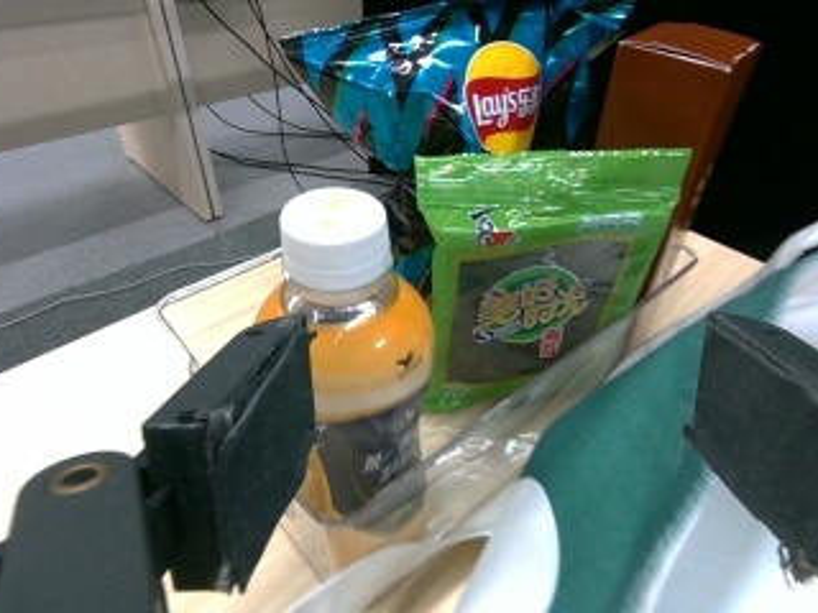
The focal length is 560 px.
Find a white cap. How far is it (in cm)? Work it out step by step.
Location: (333, 220)
Edge pixels: (281, 248), (387, 230)
Apparent size = √((387 - 281)² + (248 - 230)²) = 108 px
True size ≈ 2.9 cm
Distance from the camera = focal length × true size / apparent size = 560 × 2.9 / 108 = 15.0 cm
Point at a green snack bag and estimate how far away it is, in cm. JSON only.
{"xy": [548, 220], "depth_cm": 23.0}
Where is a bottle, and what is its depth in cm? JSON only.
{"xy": [361, 310], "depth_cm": 16.2}
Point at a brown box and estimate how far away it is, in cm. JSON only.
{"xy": [683, 62], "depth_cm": 22.7}
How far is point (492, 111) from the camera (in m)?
0.25
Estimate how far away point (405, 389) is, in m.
0.17
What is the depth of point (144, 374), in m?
0.33
